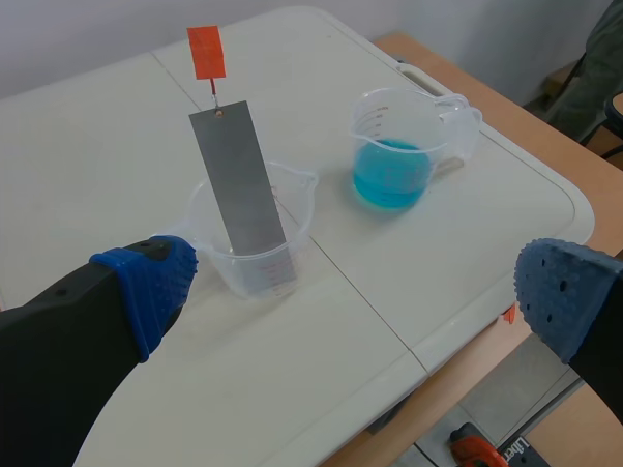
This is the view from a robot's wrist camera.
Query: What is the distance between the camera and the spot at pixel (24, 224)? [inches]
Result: 15.6 in.
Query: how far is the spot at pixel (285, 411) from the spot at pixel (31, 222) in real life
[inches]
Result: About 12.1 in apart.
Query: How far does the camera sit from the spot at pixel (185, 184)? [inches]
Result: I'd estimate 16.9 in.
